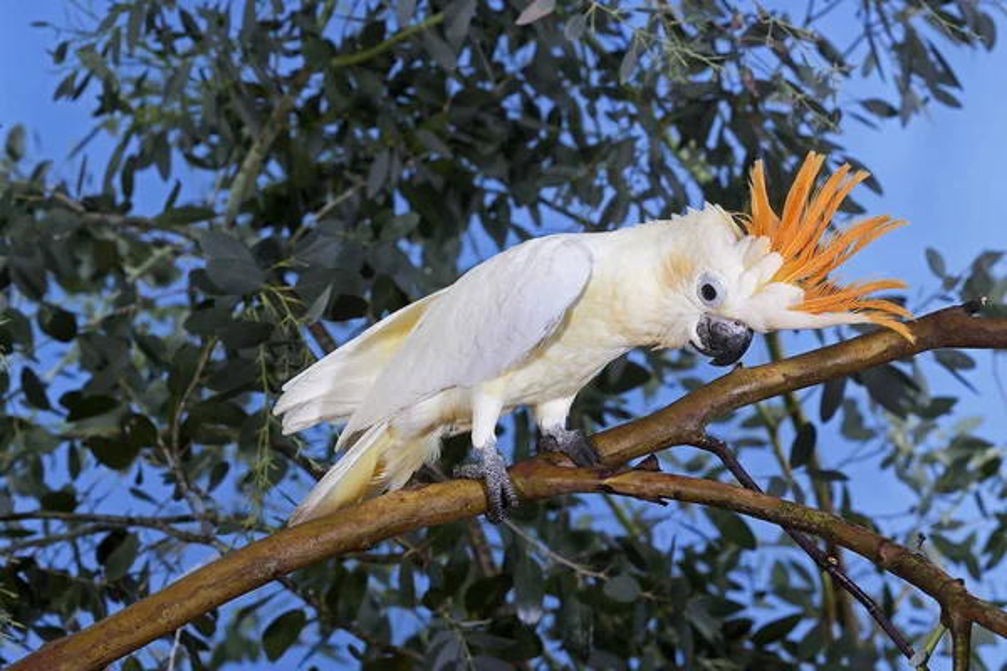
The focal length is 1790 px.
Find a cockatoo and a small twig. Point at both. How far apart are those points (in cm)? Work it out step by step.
Cockatoo: at (576, 329), depth ≈ 112.5 cm
Small twig: at (809, 547), depth ≈ 98.4 cm
Gap across the image ≈ 17.2 cm
Depth gap = 112.5 - 98.4 = 14.1 cm
Distance = √(gap across the image² + depth gap²) = √(17.2² + 14.1²) = 22.2 cm
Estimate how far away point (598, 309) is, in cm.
111.7
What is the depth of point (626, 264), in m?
1.108
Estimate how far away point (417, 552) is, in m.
1.303
